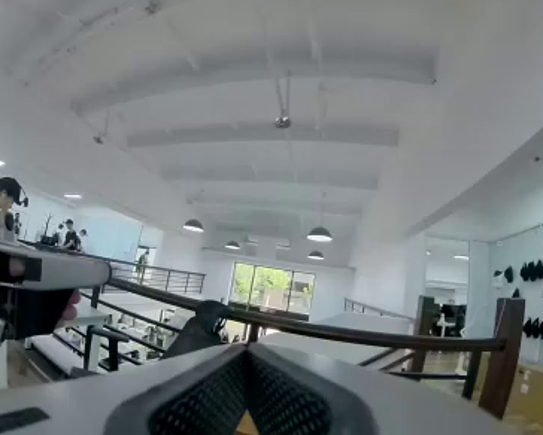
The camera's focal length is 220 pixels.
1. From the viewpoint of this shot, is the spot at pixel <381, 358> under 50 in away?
nope
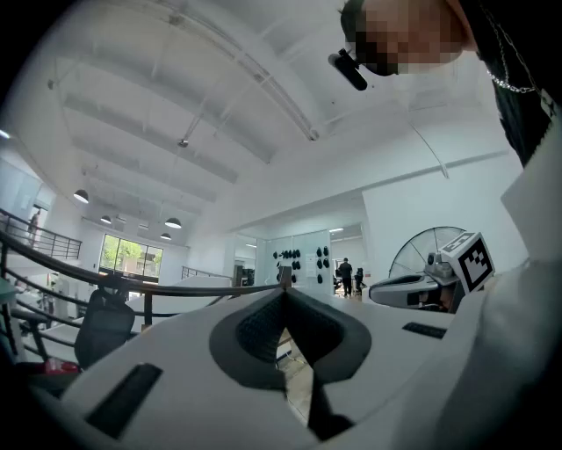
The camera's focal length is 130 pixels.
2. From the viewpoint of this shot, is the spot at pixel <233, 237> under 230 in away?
yep
